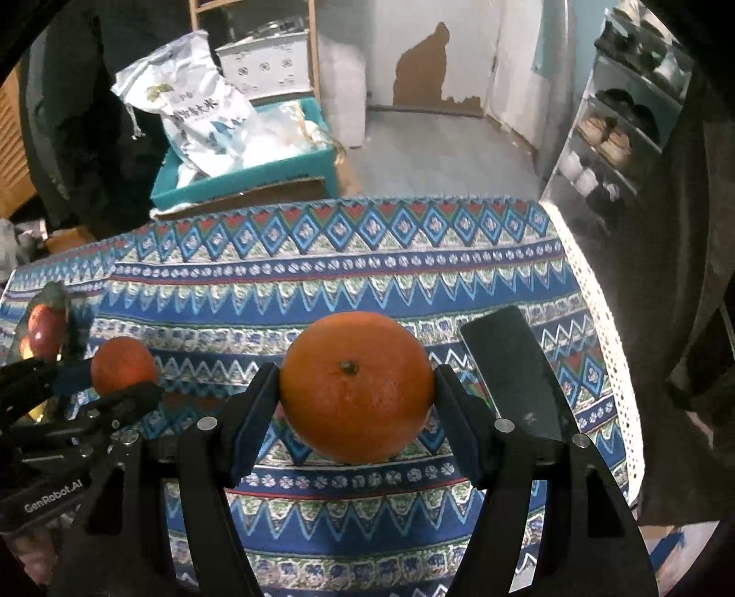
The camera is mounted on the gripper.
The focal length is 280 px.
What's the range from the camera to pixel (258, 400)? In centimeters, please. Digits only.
8.9
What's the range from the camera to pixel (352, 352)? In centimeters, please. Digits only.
10.0
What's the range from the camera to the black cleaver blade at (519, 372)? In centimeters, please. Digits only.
22.1
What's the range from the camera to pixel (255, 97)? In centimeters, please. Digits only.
54.4
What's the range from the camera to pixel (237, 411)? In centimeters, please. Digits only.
8.0
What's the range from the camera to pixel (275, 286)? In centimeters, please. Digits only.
28.3
